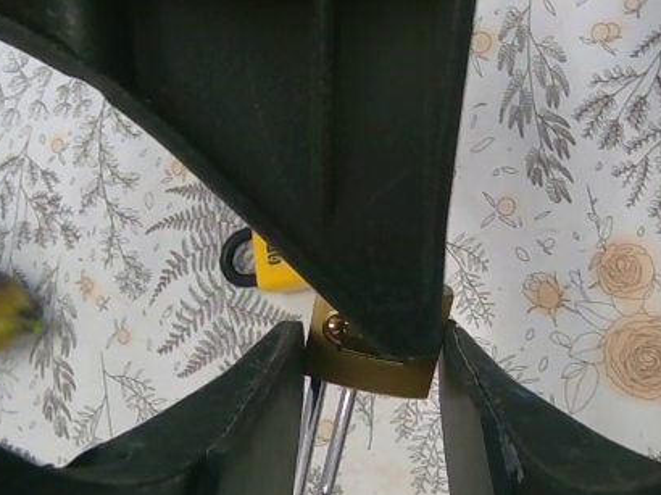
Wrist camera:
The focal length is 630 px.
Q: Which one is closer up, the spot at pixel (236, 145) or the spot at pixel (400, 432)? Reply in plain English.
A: Should be the spot at pixel (236, 145).
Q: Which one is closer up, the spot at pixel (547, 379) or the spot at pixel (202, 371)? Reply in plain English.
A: Should be the spot at pixel (547, 379).
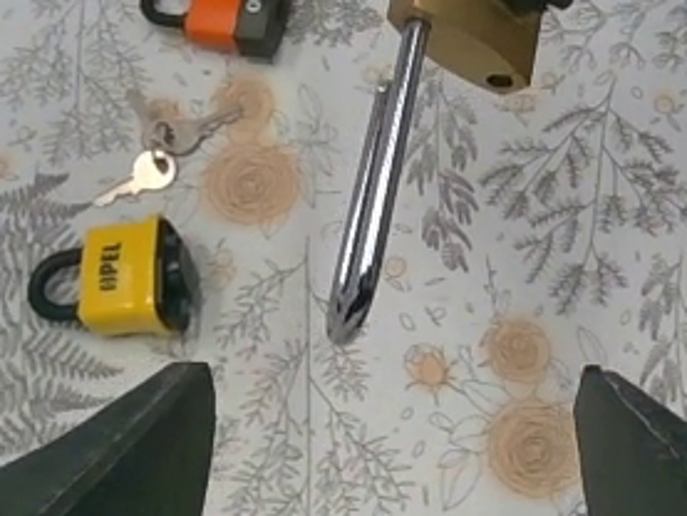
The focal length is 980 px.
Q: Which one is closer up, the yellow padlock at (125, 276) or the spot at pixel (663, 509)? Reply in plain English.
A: Should be the spot at pixel (663, 509).
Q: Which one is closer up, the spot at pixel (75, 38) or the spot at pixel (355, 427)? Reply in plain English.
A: Should be the spot at pixel (355, 427).
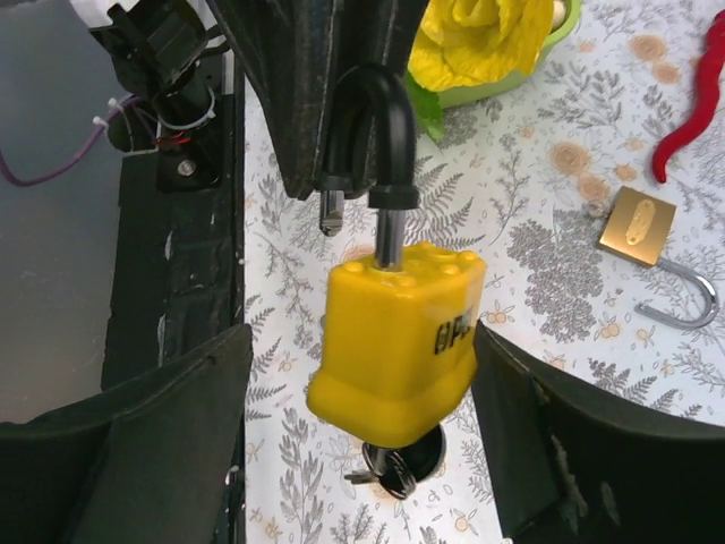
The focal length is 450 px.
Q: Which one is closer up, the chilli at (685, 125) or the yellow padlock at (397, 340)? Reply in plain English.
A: Should be the yellow padlock.
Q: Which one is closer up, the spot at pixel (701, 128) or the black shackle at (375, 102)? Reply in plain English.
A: Should be the black shackle at (375, 102).
